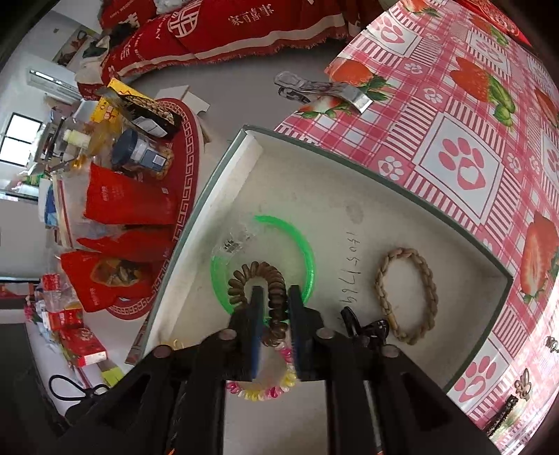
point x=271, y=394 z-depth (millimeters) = 134
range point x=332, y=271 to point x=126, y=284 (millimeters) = 475
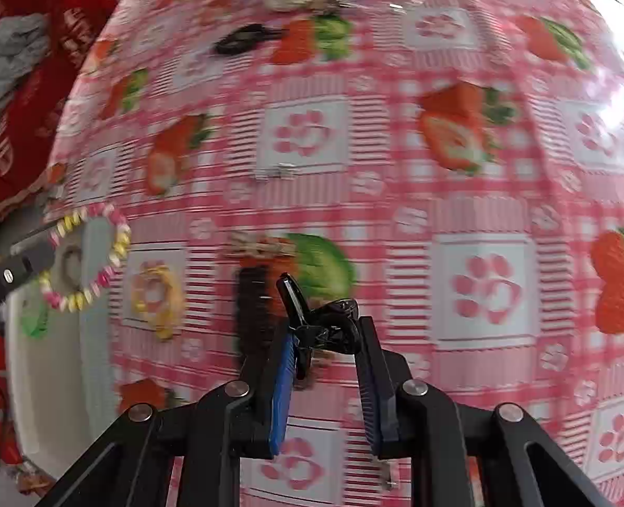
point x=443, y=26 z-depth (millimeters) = 232
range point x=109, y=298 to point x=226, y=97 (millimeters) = 219
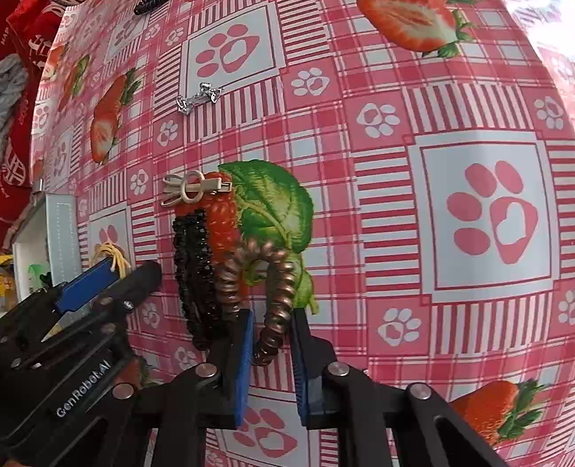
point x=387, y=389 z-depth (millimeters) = 70
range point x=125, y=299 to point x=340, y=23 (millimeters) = 193
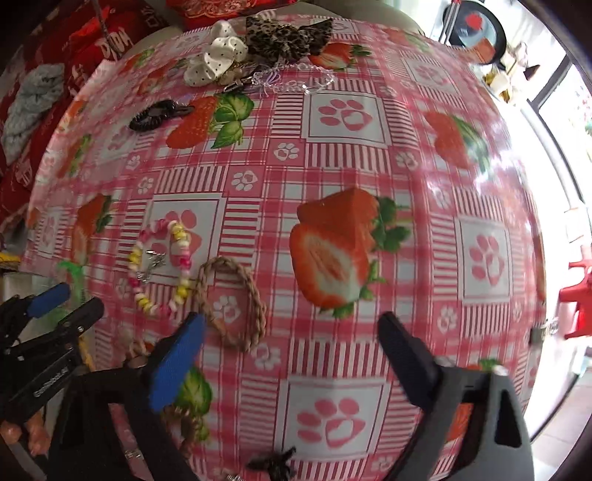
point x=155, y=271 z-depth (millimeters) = 154
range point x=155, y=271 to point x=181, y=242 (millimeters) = 35
